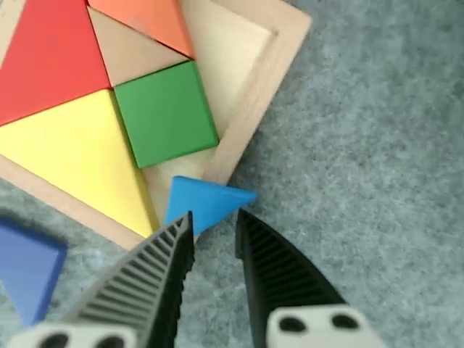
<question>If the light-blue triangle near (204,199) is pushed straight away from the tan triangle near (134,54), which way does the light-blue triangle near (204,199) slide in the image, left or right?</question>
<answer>right</answer>
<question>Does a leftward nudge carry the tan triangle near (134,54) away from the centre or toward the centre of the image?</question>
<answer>away from the centre</answer>
